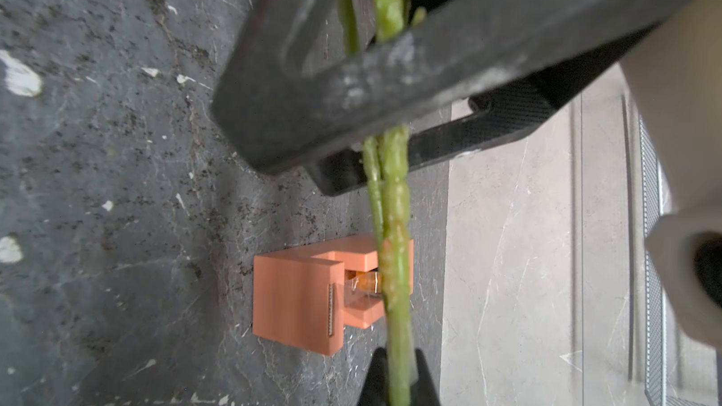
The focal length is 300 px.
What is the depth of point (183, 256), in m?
0.140
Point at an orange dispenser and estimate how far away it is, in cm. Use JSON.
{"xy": [308, 297], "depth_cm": 15.1}
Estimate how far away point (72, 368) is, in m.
0.107
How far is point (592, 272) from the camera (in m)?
0.488
